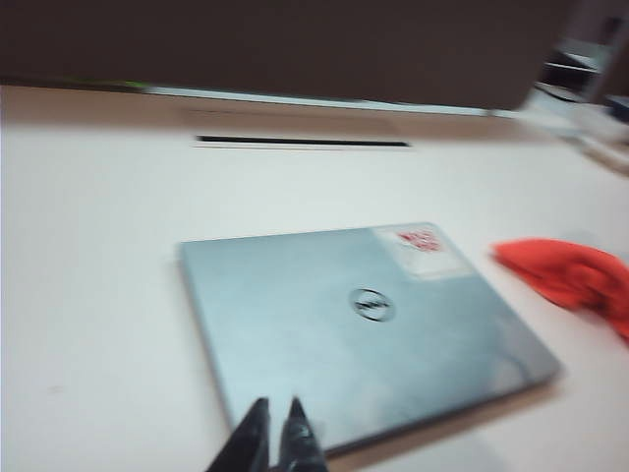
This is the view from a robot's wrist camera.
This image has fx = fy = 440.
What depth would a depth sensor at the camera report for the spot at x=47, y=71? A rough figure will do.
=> 62 centimetres.
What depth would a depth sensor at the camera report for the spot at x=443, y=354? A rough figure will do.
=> 42 centimetres.
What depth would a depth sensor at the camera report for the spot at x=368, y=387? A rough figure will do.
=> 37 centimetres.
